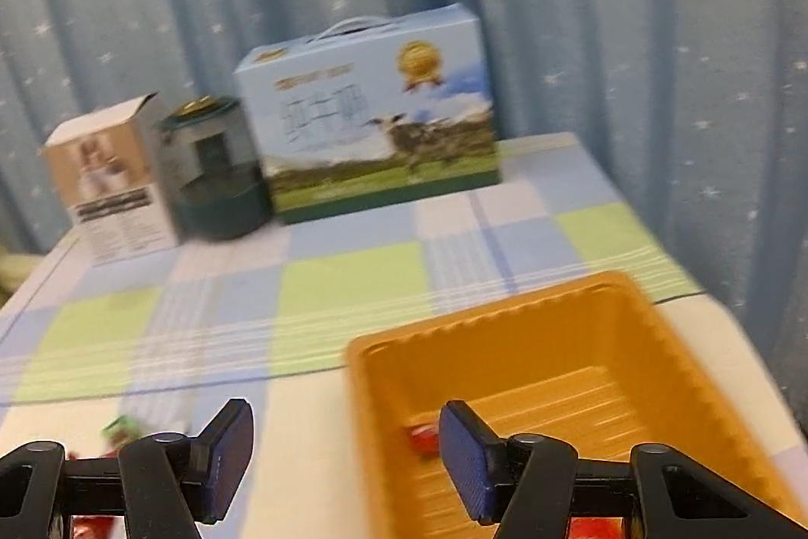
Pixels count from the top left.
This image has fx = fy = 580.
lens-to-product box at (x=366, y=113) distance	63.1 cm
width across the product box at (x=366, y=113)	27.6 cm
